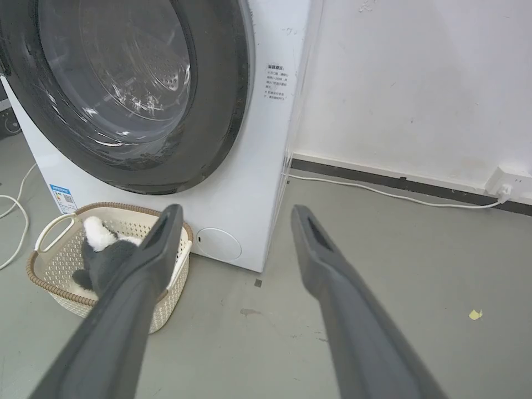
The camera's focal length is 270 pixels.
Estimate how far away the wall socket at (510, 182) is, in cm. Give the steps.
True size ≈ 12.2 cm
Edge pixels: (490, 177), (529, 187)
Apparent size = sqrt((529 - 490)^2 + (187 - 177)^2) = 40 px
Depth = focal length * true size / apparent size = 270 * 12.2 / 40 = 82.3 cm
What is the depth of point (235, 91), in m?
0.362
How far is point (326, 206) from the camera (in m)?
0.897
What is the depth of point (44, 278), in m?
0.534
